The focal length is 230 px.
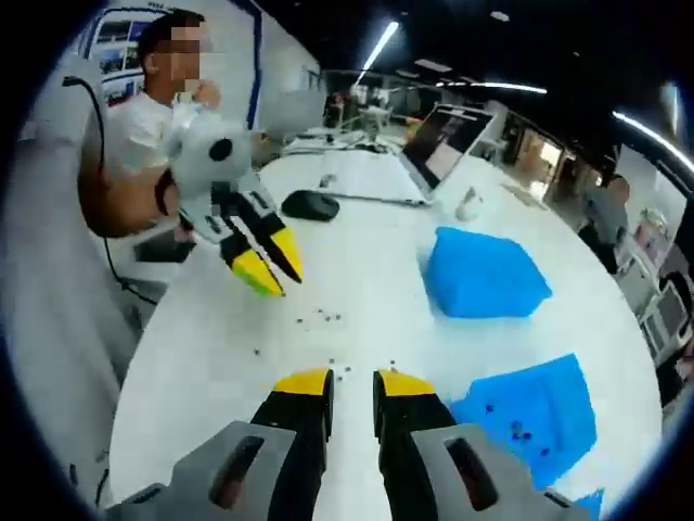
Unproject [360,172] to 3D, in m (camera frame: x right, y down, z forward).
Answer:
(0.021, -0.231, 0.556)

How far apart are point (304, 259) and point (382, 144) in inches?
30.14

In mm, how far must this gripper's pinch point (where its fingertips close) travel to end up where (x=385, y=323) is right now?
110

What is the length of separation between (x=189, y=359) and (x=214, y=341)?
0.113ft

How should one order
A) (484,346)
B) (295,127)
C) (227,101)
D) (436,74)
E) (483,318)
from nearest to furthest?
(484,346)
(483,318)
(295,127)
(227,101)
(436,74)

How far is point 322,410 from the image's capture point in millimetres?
69

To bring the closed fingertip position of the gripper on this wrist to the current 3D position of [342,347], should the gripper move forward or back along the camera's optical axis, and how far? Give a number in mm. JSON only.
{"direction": "forward", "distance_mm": 80}

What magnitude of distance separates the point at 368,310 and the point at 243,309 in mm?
136

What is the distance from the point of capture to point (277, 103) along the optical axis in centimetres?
147.7

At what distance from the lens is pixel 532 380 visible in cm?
15.0

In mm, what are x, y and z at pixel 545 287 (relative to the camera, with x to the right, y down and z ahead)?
(271, 35, 235)

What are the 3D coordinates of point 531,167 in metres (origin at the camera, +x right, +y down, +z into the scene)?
(3.071, -1.618, 2.771)

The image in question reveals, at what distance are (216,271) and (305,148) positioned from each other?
62.6 centimetres

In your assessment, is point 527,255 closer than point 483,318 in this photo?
No

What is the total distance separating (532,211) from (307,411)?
36.30 inches

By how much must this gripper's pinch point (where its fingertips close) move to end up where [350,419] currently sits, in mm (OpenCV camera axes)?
(-13, 73, 28)

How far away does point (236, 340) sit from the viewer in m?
0.194

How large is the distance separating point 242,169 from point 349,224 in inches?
8.41

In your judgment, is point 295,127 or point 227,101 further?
point 227,101

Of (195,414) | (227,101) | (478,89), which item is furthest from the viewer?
(478,89)

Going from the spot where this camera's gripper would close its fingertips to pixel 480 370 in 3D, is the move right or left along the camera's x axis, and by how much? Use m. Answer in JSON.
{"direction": "right", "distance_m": 0.125}

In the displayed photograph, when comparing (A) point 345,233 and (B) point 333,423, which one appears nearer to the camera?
(B) point 333,423

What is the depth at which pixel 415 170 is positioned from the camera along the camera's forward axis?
54.3 centimetres

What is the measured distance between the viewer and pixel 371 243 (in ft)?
1.115

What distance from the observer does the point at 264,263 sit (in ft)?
0.571

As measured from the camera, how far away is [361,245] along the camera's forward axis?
0.331 metres

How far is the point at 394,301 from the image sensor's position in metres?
0.260
